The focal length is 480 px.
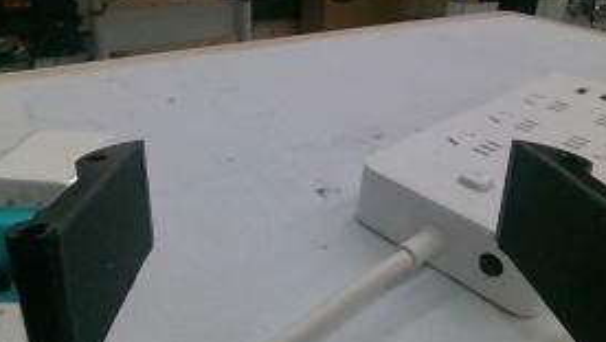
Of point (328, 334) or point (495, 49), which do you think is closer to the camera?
point (328, 334)

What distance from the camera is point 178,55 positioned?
1.431 ft

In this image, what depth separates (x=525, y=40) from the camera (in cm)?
53.5

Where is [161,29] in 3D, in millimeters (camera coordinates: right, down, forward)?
(-554, -552, 1827)

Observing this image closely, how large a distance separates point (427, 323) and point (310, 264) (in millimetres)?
51

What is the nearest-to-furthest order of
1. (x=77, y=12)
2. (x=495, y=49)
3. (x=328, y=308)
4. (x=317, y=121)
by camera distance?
(x=328, y=308) → (x=317, y=121) → (x=495, y=49) → (x=77, y=12)

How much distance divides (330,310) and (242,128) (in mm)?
169

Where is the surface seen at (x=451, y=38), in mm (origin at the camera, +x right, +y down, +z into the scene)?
(162, -146, 528)

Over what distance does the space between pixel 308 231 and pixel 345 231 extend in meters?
0.017

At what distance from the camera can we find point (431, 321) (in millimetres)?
174

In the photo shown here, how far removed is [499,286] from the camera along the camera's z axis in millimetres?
178

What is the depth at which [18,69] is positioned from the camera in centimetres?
144.0

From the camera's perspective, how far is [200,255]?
19.9 centimetres

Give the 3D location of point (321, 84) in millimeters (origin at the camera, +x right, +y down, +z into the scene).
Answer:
(14, -70, 382)

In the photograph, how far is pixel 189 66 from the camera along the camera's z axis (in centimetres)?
40.8

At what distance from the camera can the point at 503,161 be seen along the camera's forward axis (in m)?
0.221

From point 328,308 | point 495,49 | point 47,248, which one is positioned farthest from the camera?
point 495,49

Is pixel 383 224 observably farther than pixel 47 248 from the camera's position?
Yes

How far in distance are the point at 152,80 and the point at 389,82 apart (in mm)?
193

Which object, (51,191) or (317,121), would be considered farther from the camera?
(317,121)

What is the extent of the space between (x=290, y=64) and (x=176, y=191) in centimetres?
21.9

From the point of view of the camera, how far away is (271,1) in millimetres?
2721

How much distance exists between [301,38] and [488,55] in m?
0.188
